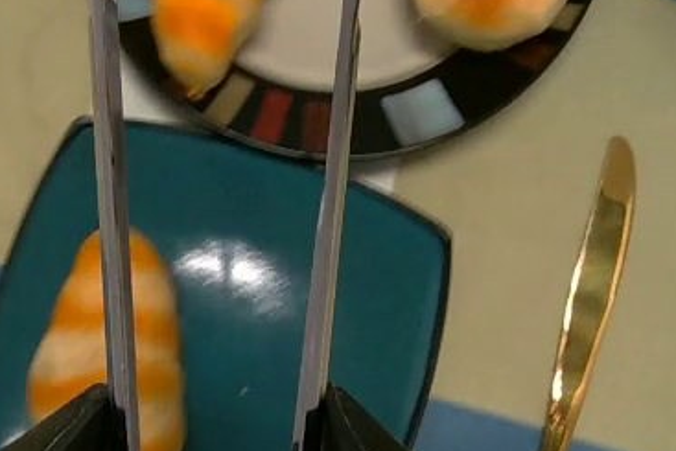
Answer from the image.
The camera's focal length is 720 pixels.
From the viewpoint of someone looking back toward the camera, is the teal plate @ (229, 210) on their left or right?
right

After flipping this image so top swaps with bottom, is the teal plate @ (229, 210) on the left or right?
left

